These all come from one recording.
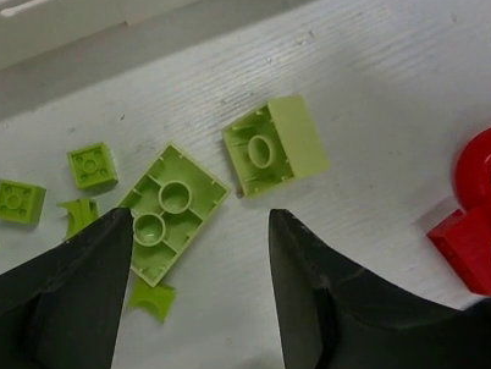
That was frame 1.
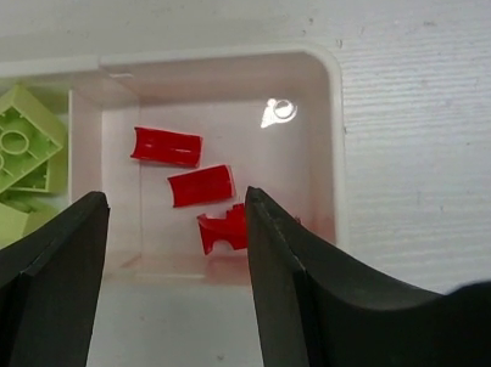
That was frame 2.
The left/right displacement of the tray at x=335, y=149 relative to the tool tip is 6 centimeters right.
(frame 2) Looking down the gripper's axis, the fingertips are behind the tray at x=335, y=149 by 3 centimeters.
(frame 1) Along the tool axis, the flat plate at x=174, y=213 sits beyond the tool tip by 2 centimeters.
